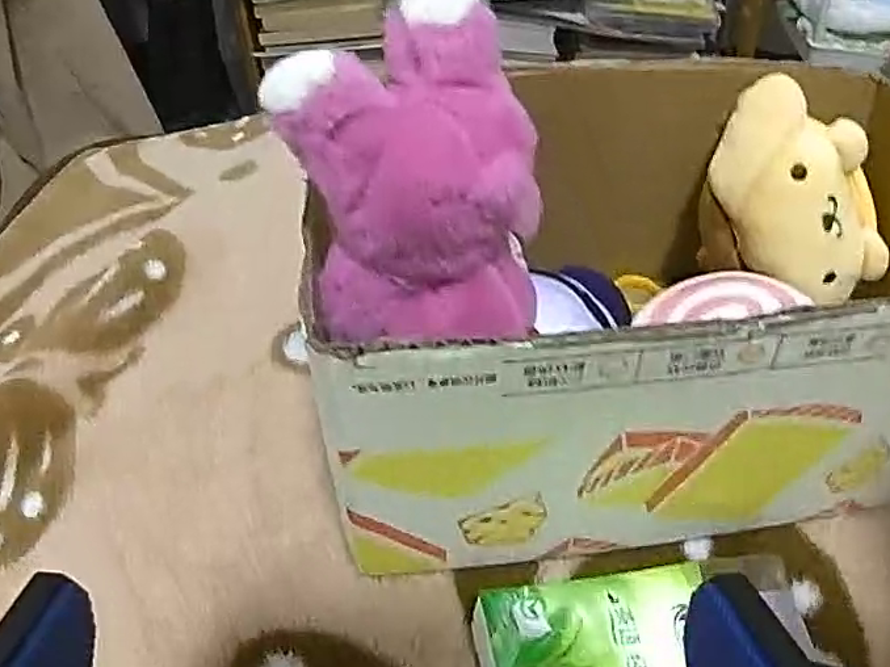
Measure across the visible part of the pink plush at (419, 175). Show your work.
Real span ≈ 5.5 cm
Opposite edges: (323, 202), (536, 144)
Span in pixels = √((536 − 323)² + (202 − 144)²) = 221 px
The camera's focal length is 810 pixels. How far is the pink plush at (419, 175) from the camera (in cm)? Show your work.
Depth = focal length × real span / span in pixels = 810 × 5.5 / 221 = 20.2 cm
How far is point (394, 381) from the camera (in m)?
0.202
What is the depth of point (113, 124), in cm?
102.5
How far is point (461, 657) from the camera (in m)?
0.253
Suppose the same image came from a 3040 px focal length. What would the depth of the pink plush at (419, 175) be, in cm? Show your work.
Depth = focal length × real span / span in pixels = 3040 × 5.5 / 221 = 75.7 cm
